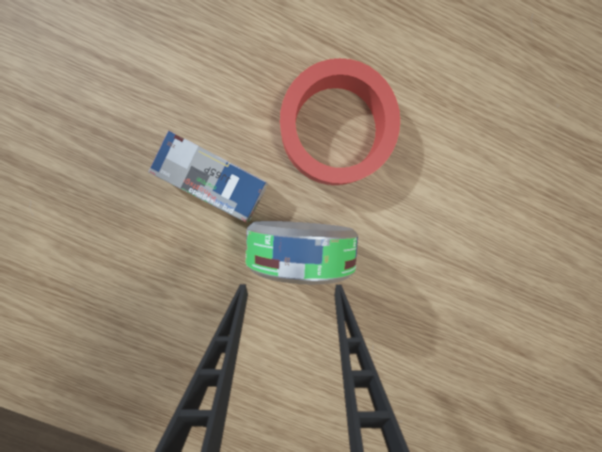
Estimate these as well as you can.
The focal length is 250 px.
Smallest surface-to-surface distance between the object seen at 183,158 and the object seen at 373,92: 0.029 metres
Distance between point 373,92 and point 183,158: 0.169 metres
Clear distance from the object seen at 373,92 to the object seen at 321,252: 0.037 metres
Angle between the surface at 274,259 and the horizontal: 26°
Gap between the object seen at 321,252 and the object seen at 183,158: 0.011 metres
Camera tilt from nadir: 5°
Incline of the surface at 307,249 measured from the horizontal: 2°
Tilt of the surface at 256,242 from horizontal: 50°
